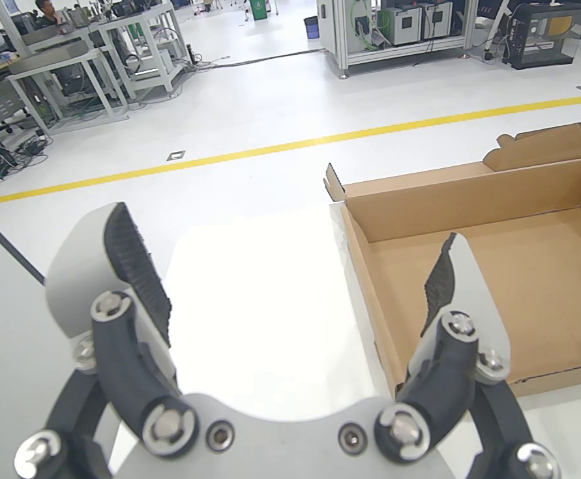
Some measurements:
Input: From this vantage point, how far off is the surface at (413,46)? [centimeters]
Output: around 271.4 cm
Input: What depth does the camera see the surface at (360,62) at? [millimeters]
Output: around 2789 mm
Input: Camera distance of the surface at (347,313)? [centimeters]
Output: around 35.4 cm
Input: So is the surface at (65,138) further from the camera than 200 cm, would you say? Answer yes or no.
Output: yes
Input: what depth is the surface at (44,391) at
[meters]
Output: around 0.515 m
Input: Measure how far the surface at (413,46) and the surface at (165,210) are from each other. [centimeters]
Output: around 260.9 cm
